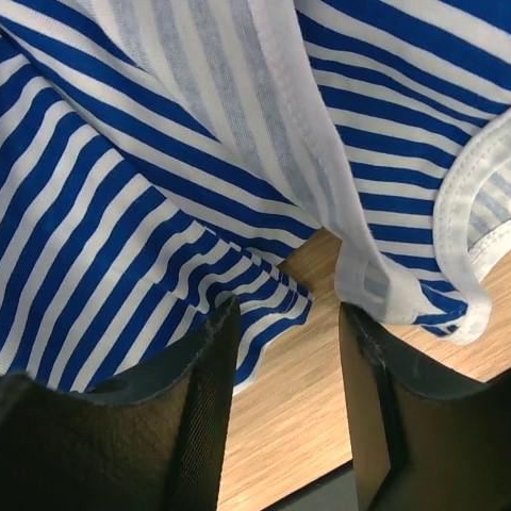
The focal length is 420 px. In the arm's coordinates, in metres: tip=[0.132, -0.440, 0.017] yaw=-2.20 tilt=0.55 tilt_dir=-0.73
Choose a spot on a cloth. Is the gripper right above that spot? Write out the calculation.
Cloth: pixel (157, 148)
Where the gripper would land: (291, 309)
Error right in the image ≈ -0.040 m
Error up in the image ≈ 0.055 m
Image right, in the arm's axes = (cos(yaw), sin(yaw)) = (cos(-2.20), sin(-2.20)) = (-0.589, -0.808)
Image up, in the arm's axes = (-sin(yaw), cos(yaw)) = (0.808, -0.589)
Move = error right × image right + error up × image up = -0.040 × (-0.589, -0.808) + 0.055 × (0.808, -0.589) = (0.068, 0.000) m
New position = tip + move = (0.132, -0.440) + (0.068, 0.000) = (0.200, -0.440) m
Length of the move = √(0.068² + 0.000²) = 0.068 m
Lined up (within 0.02 m)? 0.068 ≥ 0.02, so no
